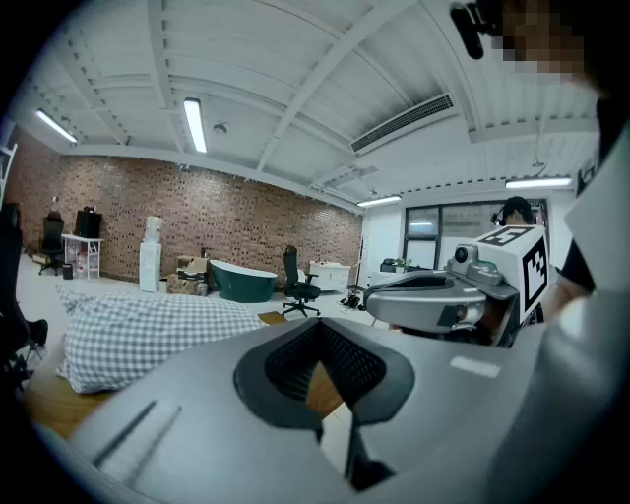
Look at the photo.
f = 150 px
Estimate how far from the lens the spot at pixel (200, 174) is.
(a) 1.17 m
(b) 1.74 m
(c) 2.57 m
(c)
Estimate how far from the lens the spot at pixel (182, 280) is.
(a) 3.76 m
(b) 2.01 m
(b)
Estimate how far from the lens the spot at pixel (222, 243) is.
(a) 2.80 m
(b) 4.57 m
(a)
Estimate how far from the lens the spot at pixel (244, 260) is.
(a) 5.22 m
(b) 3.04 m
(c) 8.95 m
(b)
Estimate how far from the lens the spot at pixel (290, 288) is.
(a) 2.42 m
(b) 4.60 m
(a)
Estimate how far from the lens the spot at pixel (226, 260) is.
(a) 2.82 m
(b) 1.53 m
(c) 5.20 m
(a)
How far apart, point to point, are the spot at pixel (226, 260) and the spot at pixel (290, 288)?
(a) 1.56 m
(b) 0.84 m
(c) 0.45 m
(a)
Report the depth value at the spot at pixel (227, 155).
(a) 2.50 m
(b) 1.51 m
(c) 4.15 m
(a)
